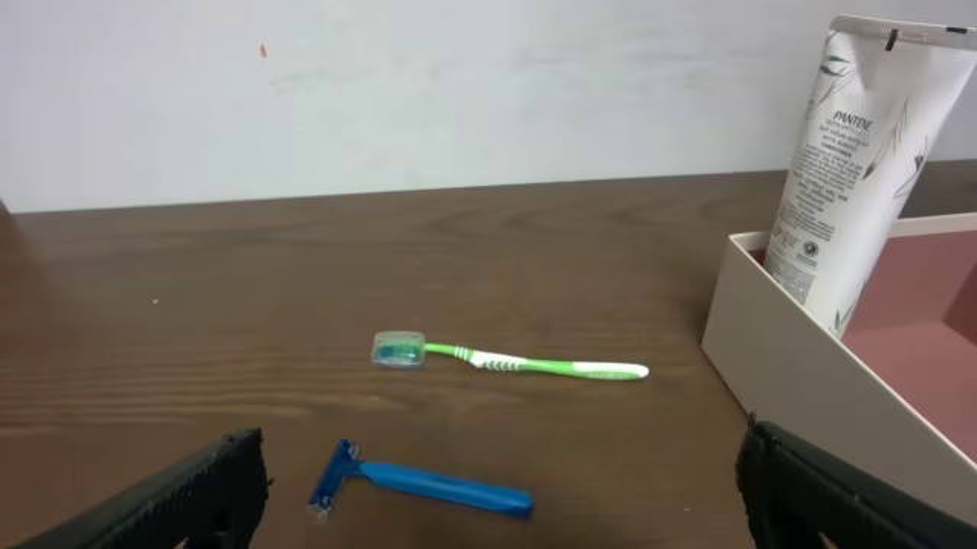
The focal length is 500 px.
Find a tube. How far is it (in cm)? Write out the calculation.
Location: (896, 66)
Endpoints: (802, 131), (911, 185)
Size in the image = √((911 − 802)² + (185 − 131)²) = 122 px
Actual size ≈ 5.4 cm
Depth = focal length × actual size / size in the image = 500 × 5.4 / 122 = 22.1 cm
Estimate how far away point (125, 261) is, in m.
0.481
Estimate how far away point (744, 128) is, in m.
0.585
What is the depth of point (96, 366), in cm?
35.7
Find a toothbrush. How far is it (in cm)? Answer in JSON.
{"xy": [402, 348], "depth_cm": 34.7}
